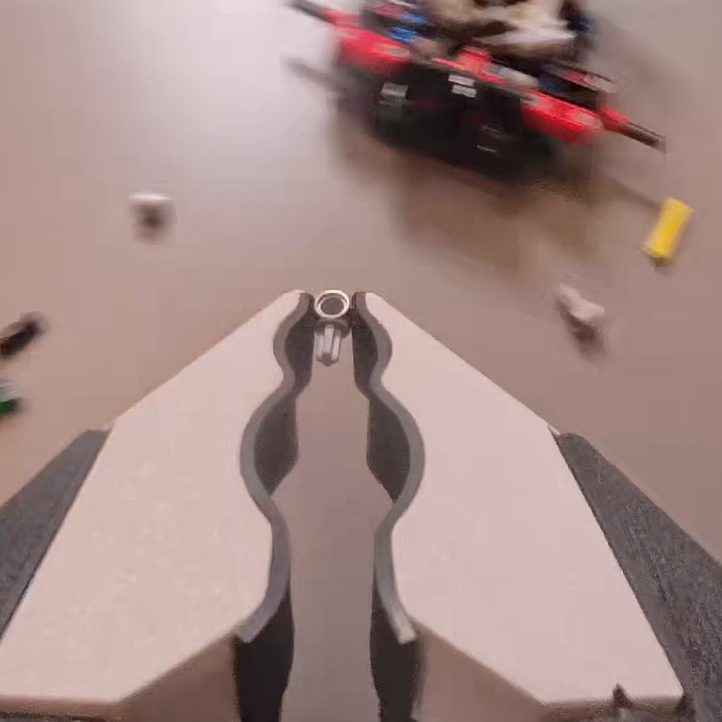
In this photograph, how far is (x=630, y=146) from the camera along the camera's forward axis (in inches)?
10.10

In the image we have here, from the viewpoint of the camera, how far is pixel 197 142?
23.6 centimetres

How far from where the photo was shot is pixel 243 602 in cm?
7.2

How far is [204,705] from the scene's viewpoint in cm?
6.7

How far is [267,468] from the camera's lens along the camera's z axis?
0.104m

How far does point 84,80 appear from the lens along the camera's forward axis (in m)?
0.240
